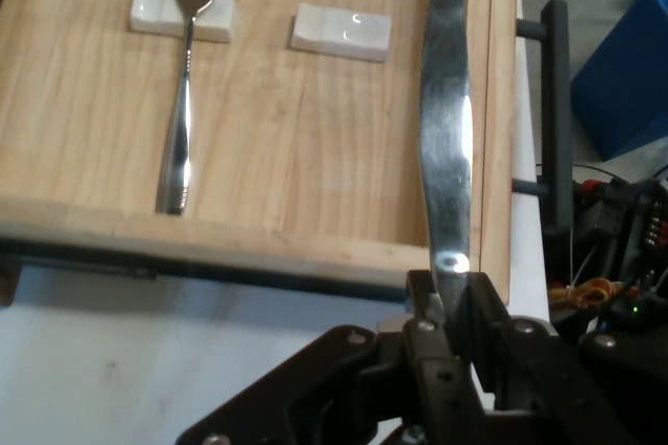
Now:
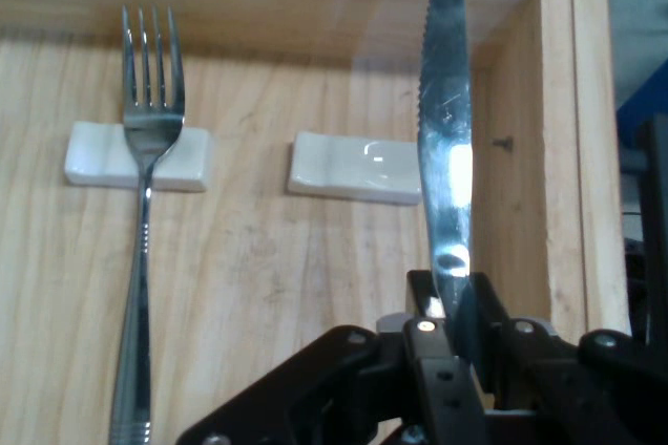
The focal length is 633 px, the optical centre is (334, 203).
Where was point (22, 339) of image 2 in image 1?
[95, 130]
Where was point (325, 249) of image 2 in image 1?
[316, 88]
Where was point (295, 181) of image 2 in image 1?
[296, 36]
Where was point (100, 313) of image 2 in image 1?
[152, 117]
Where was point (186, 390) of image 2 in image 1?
[213, 171]
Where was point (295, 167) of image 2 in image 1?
[296, 26]
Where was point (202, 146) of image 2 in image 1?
[230, 6]
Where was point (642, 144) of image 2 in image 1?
[544, 20]
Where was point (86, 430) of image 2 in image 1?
[141, 191]
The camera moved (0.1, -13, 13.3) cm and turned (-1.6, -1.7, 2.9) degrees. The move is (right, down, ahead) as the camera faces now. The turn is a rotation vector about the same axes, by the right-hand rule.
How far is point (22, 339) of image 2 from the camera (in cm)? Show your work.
Same point in image 1: (95, 130)
Lens distortion: small
With the camera's turn undone = (95, 130) rotated by (1.6, 1.7, -2.9) degrees = (112, 125)
Parallax in y = 125 - 339 = -214 px
Pixels from centre = 125 - 203 = -78 px
Depth = (focal length * move down - pixels from centre * move ahead) / parallax = (633 * (-13) - (-78) * 13.3) / (-214) = (-8229 - (-1037.4)) / (-214) = -7191.6 / (-214) = 33.6 cm
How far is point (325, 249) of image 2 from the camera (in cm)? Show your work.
Same point in image 1: (316, 88)
Lens distortion: small
With the camera's turn undone = (316, 88) rotated by (1.6, 1.7, -2.9) degrees = (328, 70)
Parallax in y = 70 - 249 = -179 px
Pixels from centre = 70 - 203 = -133 px
Depth = (focal length * move down - pixels from centre * move ahead) / parallax = (633 * (-13) - (-133) * 13.3) / (-179) = (-8229 - (-1768.9)) / (-179) = -6460.1 / (-179) = 36.1 cm
